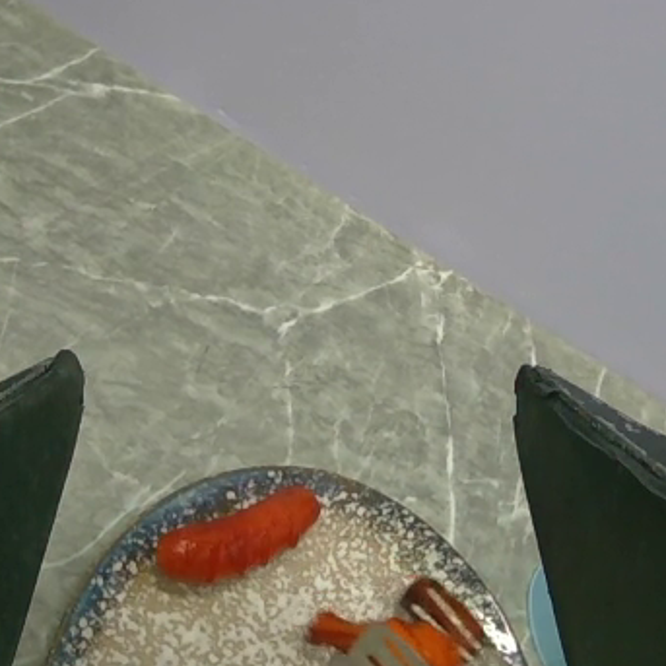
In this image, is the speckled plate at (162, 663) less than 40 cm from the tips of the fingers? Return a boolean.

True

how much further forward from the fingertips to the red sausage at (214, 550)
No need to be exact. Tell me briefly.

Approximately 5 cm.

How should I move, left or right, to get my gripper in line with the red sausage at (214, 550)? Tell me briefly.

Easy: left.

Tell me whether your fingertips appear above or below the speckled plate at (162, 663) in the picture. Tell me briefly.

In the picture, the fingertips are above the speckled plate at (162, 663).

